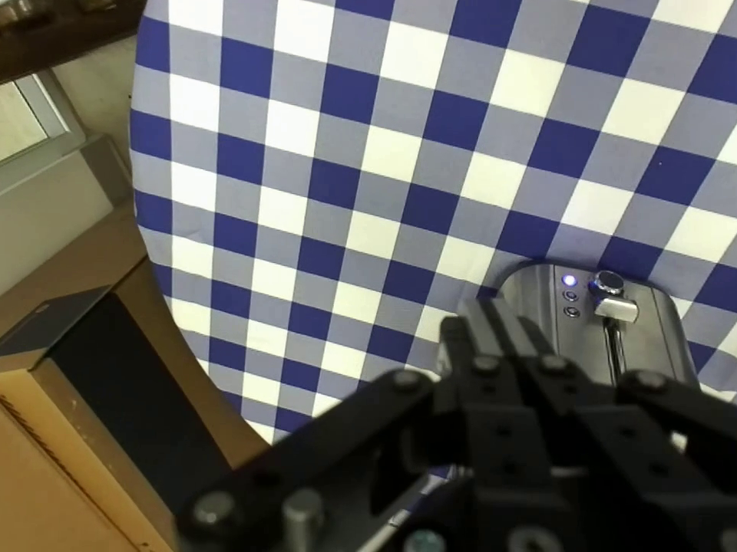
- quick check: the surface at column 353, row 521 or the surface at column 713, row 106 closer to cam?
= surface at column 353, row 521
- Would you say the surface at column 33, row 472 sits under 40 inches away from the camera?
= yep
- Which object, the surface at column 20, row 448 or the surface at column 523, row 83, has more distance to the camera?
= surface at column 20, row 448
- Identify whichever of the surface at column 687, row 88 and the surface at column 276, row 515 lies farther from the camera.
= surface at column 687, row 88
